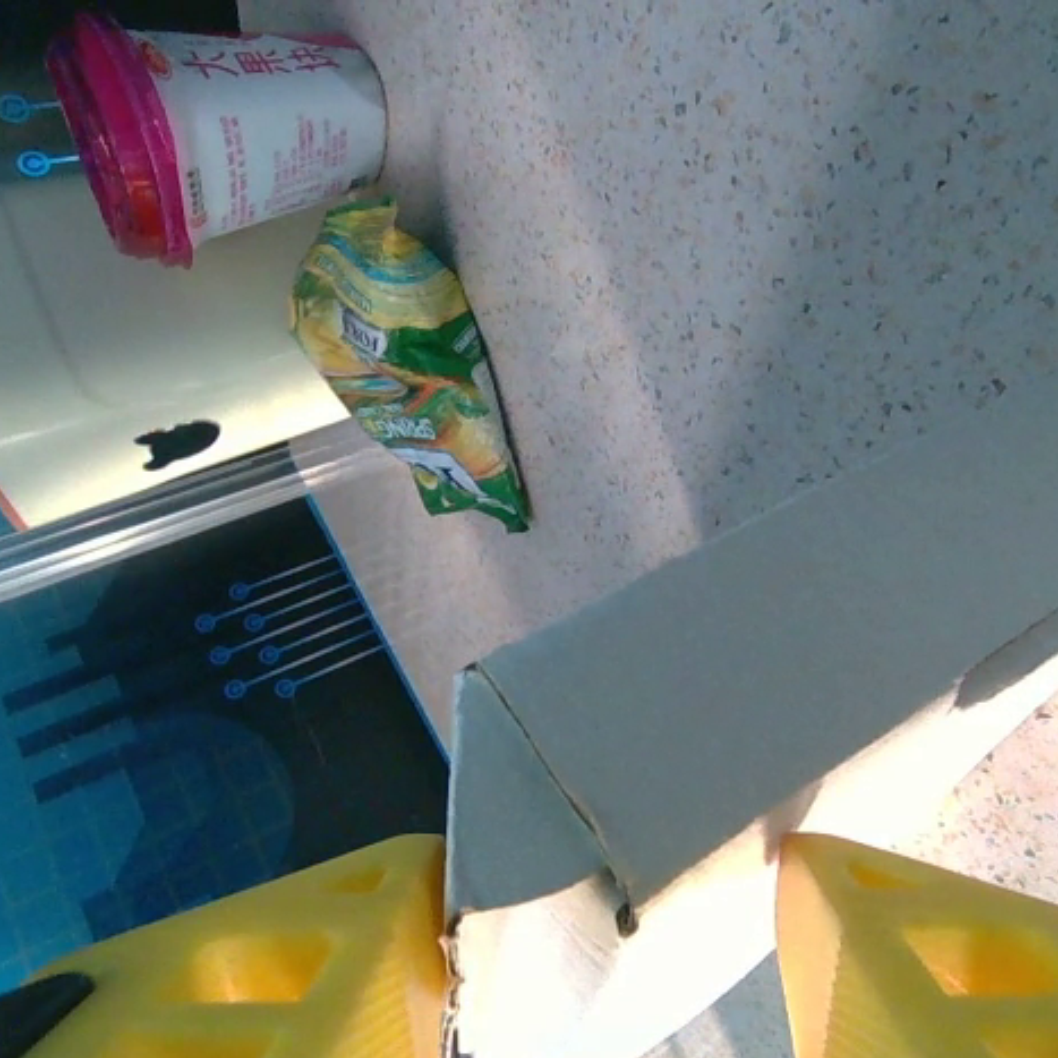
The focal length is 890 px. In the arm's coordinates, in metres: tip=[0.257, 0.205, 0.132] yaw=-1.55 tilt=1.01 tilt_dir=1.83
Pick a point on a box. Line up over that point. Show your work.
Box: at (850, 612)
Spot straight below the gripper: (617, 882)
Gap right in the image ≈ -0.005 m (measured parallel to the ground, though from here the point appears right of the landing spot)
Gap up in the image ≈ 0.018 m
Image right, in the arm's axes = (cos(yaw), sin(yaw)) = (cos(-1.55), sin(-1.55)) = (0.021, -1.000)
Image up, in the arm's axes = (-sin(yaw), cos(yaw)) = (1.000, 0.021)
Move = gap right × image right + gap up × image up = -0.005 × (0.021, -1.000) + 0.018 × (1.000, 0.021) = (0.018, 0.005) m
Target = tip + move = (0.257, 0.205) + (0.018, 0.005) = (0.275, 0.210) m
Length of the move = √(0.018² + 0.005²) = 0.019 m
Lined up to begin with (within 0.02 m)? 0.019 < 0.02, so yes
